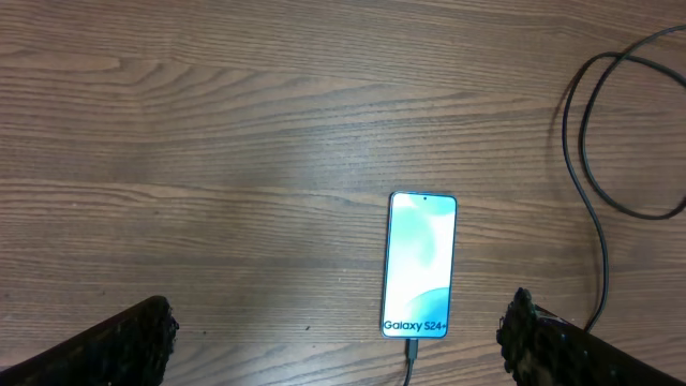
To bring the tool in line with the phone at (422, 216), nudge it right.
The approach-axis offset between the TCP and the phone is 10.2 in.
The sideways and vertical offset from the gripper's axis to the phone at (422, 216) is 3.4 in to the right and 4.6 in down.
